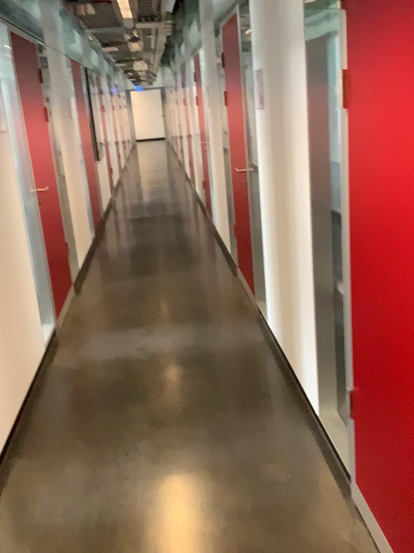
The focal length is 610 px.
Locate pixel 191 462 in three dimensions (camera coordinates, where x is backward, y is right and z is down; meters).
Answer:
(-2.77, -0.07, 0.84)

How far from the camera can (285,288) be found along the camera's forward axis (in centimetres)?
327

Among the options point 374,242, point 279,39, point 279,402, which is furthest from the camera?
point 279,402

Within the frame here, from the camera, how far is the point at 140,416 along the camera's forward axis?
3.23 meters

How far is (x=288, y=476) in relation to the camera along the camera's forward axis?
2.62 m

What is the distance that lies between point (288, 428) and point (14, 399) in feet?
4.57

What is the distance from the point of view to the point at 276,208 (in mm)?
3110

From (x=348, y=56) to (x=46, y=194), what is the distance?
2.96 metres

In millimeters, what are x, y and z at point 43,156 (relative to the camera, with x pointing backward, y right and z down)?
(-4497, -1217, -888)

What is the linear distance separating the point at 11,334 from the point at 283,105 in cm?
178

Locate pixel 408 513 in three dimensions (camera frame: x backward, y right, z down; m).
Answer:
(-1.82, 0.59, 0.70)

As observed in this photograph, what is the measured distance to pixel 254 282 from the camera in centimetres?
470

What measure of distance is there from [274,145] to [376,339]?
52.3 inches

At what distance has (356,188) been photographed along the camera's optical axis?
6.50ft

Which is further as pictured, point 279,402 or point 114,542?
point 279,402

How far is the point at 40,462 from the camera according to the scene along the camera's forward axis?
287 centimetres

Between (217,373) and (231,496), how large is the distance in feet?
3.97

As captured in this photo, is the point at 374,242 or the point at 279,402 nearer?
the point at 374,242

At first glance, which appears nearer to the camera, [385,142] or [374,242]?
[385,142]

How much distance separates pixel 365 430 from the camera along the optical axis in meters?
2.19

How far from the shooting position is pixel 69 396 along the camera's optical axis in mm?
3522

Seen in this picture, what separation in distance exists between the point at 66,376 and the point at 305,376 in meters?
1.52

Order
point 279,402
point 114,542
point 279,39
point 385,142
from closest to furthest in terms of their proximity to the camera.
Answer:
1. point 385,142
2. point 114,542
3. point 279,39
4. point 279,402
